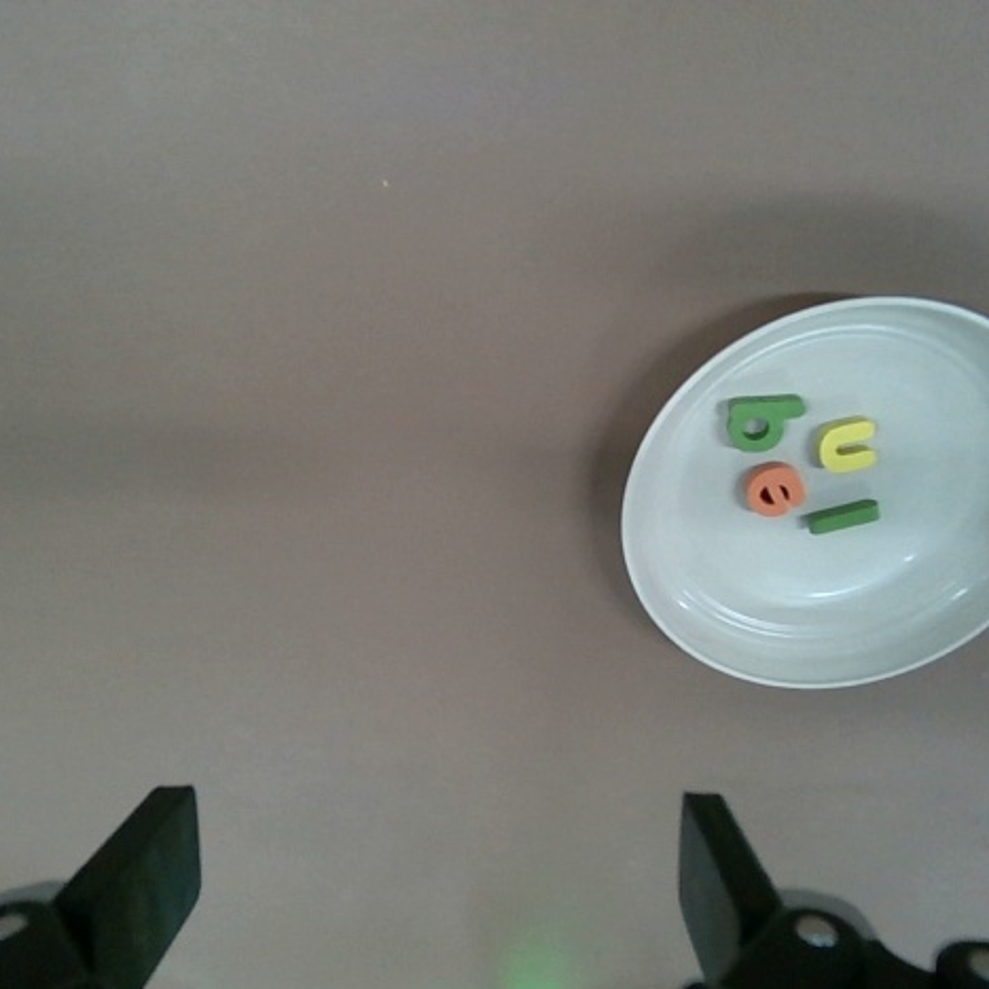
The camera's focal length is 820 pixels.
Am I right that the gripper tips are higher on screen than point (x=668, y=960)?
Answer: Yes
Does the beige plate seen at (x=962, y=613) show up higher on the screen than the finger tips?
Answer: Yes
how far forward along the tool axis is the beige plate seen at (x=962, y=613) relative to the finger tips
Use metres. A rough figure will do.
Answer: About 0.23 m
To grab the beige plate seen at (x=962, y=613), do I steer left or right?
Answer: Right
